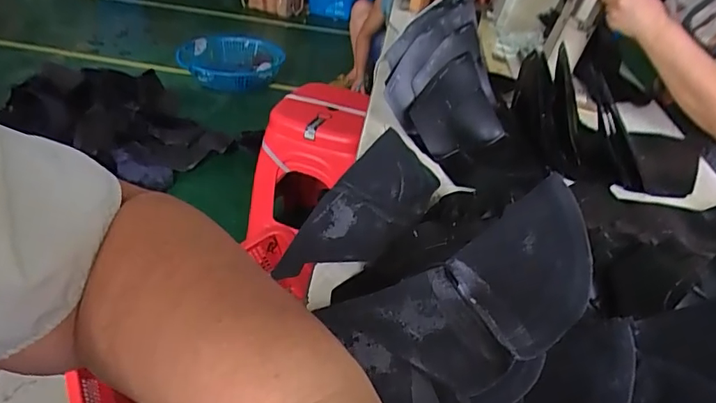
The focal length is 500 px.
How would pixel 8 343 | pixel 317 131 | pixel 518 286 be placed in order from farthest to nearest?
pixel 317 131 → pixel 518 286 → pixel 8 343

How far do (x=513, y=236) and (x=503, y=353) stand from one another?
107mm

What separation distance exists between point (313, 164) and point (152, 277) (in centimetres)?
117.1

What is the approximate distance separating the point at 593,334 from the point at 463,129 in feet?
1.279

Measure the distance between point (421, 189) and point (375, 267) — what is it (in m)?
0.130

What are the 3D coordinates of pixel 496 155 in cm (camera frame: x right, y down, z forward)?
(19.8, -6.5, 70.8)

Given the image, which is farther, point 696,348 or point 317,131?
point 317,131

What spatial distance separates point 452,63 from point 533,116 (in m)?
0.138

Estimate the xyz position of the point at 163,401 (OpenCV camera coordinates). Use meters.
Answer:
(-0.081, 0.083, 0.207)

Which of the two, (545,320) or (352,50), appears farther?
(352,50)

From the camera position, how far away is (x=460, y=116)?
0.725 meters

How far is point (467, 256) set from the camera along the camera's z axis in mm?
474

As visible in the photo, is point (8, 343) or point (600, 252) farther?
point (600, 252)

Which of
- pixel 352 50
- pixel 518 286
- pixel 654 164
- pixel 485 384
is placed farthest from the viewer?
pixel 352 50

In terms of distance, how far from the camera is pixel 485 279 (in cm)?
46.2

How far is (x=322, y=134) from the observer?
1.331 metres

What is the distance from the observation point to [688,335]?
359mm

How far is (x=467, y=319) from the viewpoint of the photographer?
0.445 meters

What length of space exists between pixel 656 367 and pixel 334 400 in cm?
31.9

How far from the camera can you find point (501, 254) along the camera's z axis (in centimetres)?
46.1

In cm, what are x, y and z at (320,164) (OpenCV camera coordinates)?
(-10.5, -10.3, 137.6)

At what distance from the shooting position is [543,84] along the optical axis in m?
0.694

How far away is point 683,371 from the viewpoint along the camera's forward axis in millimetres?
354
